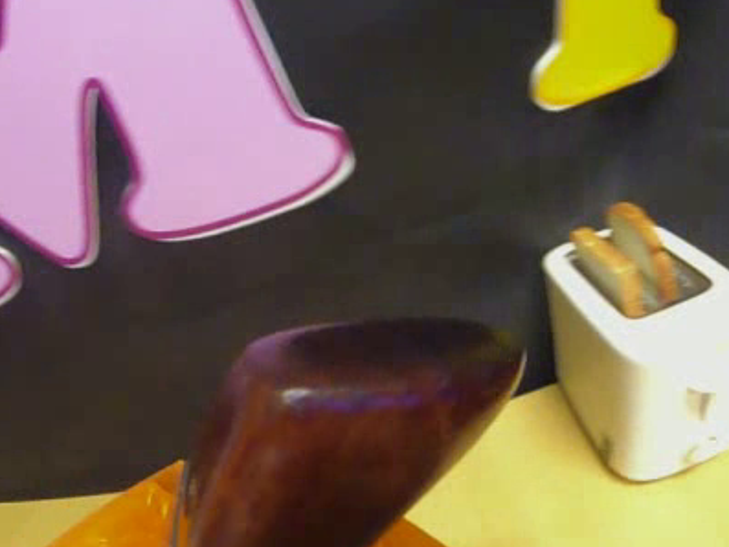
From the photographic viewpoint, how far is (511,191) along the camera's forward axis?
45.2 cm

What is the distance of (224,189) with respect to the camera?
1.207 feet

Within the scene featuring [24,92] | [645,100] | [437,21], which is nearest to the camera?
[24,92]

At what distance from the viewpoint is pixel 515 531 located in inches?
17.57

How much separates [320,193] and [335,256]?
63 mm

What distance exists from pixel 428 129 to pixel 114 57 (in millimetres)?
214

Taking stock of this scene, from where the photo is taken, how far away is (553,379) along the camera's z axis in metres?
0.608

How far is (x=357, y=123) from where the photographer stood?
375mm

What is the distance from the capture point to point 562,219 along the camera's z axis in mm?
489

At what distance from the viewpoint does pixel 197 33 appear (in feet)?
0.997

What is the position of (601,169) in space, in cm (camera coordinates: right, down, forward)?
(20.5, -9.2, 47.0)

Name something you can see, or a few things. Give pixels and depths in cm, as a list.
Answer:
- spoon [325,450]: 6.1 cm
- white toaster [652,358]: 37.7 cm

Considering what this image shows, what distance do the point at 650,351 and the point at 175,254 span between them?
0.343 metres

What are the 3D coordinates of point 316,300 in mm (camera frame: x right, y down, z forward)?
(-36, 23, 455)

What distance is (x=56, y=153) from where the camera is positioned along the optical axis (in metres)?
0.317

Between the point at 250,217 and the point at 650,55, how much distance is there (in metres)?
0.358

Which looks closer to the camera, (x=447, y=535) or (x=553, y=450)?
(x=447, y=535)
